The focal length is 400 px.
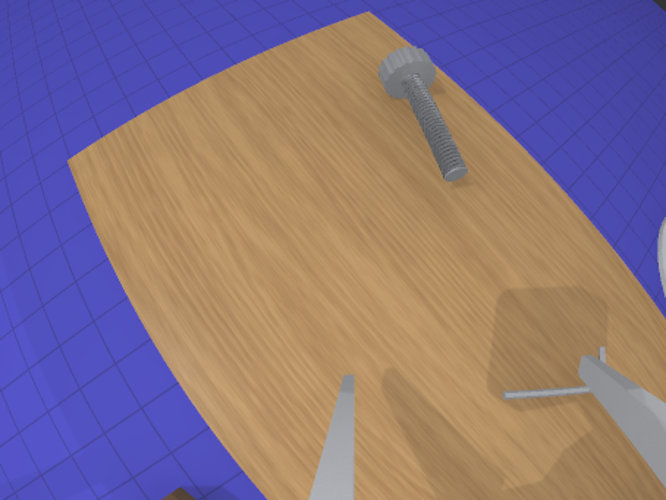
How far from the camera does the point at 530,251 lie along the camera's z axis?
0.570 feet

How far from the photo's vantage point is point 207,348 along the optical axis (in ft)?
0.481

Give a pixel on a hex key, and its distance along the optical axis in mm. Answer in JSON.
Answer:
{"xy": [553, 390], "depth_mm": 147}

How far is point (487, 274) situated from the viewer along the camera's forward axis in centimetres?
16.7

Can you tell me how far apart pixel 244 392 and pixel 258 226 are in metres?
0.068

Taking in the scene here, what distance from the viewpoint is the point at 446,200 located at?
0.179m

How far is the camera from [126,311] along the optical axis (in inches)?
5.90

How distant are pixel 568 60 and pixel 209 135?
25.9 cm

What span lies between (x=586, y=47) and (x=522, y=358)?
0.265 meters

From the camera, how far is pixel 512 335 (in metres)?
0.158

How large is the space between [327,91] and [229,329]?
129 millimetres

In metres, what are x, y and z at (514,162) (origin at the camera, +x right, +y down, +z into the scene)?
(0.096, -0.046, 0.192)

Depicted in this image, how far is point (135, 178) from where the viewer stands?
170mm

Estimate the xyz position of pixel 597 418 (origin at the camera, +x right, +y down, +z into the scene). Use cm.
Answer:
(12.2, 8.2, 14.5)

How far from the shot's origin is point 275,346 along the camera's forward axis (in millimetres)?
150

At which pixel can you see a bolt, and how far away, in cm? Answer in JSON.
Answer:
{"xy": [410, 79], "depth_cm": 18.1}
